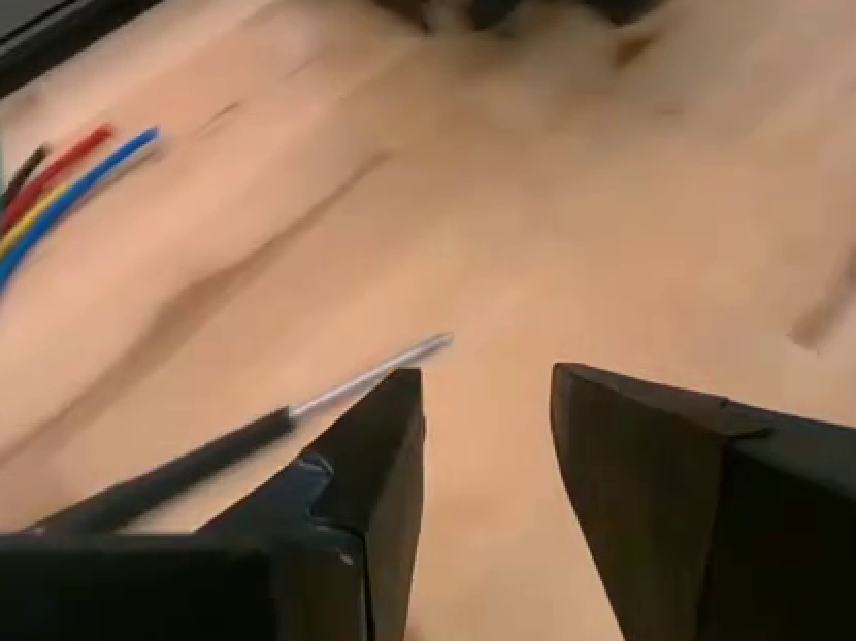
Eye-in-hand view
In the photo, does the screwdriver appear to the left of the hand?
a) Yes
b) No
Answer: a
gripper pushed 200 mm where it points... still short of the screwdriver?
a) Yes
b) No
Answer: b
find the forward offset of the silver shaft from the fingertips along the tool axis
a) 74 mm
b) 45 mm
c) 202 mm
d) 122 mm
Answer: d
how far is the silver shaft off the gripper centerline, left or right? No need to be exact.
Answer: 7 mm left
